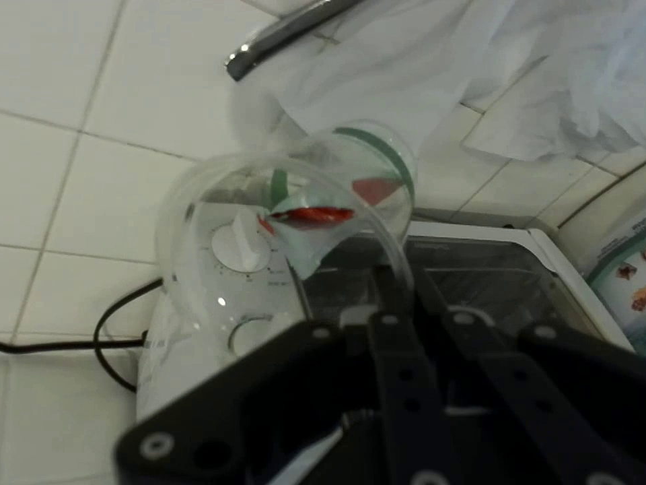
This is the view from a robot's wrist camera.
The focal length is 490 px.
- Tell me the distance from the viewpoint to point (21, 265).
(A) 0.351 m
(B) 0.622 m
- (A)
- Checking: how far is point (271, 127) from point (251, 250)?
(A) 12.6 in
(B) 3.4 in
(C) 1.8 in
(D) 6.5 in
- (B)
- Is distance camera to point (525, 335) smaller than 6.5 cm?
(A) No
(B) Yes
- (A)
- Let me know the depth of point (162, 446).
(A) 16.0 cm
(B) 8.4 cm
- (B)
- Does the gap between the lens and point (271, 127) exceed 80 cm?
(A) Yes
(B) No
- (B)
